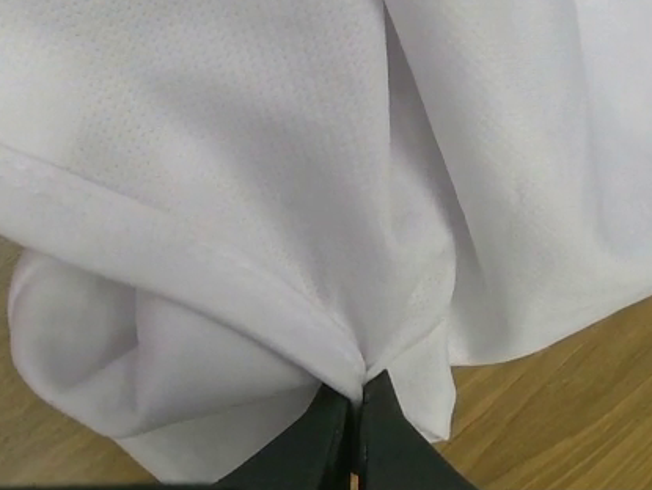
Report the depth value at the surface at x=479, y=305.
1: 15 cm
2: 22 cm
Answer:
1
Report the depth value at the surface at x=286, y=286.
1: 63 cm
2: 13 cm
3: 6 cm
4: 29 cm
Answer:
2
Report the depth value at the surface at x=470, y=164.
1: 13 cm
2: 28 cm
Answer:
1
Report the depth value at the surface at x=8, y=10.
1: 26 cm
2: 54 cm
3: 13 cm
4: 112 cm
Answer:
3
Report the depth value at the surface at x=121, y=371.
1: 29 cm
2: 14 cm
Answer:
2
